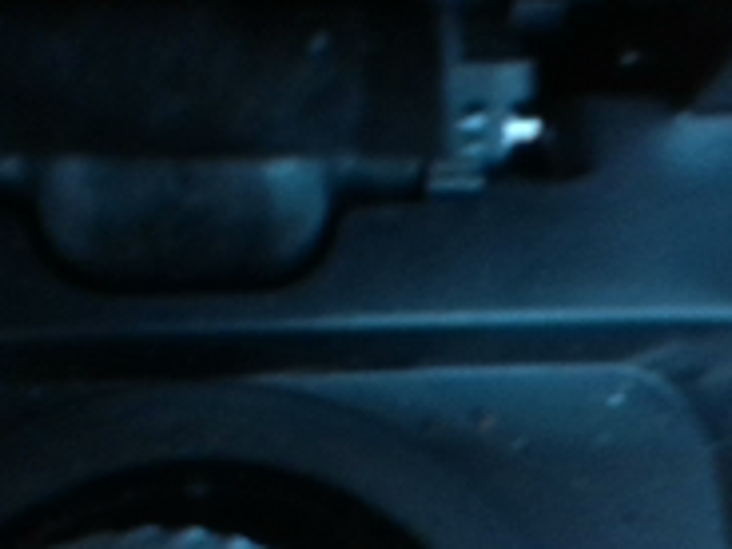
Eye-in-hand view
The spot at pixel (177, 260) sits 9.1 cm from the camera.
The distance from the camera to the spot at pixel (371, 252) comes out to 9.6 cm.
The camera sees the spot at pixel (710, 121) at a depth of 10.3 cm.
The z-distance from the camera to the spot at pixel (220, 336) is 9.3 cm.
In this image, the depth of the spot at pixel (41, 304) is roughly 9.1 cm.
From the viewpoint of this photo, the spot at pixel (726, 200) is 10.1 cm away.
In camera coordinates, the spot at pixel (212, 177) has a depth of 8.9 cm.
